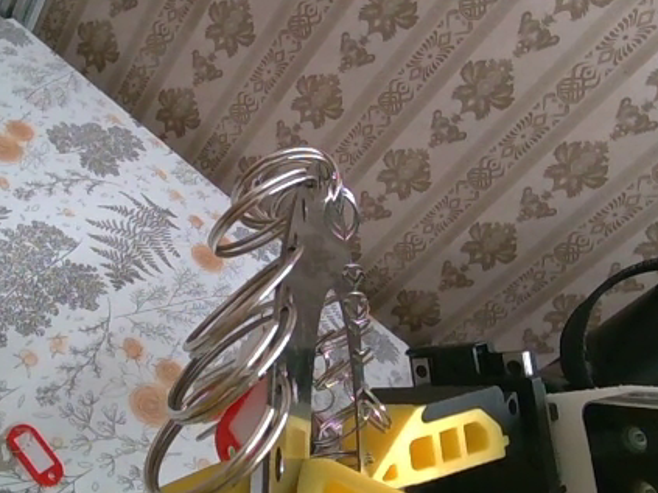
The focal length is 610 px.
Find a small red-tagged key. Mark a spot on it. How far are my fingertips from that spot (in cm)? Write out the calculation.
Where the fingertips would meet: at (272, 488), depth ≈ 9.4 cm
Small red-tagged key: at (25, 440), depth ≈ 41.9 cm
Forward = object depth − fingertip depth = 41.9 − 9.4 = 32.5 cm
Right of the fingertips ≈ -16.5 cm
Down from the fingertips ≈ 8.6 cm
Straight-line distance = √(forward² + right² + down²) = √(32.5² + (-16.5)² + 8.6²) = 37.4 cm
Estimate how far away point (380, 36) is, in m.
0.698
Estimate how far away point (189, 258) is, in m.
0.660
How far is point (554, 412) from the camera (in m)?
0.241
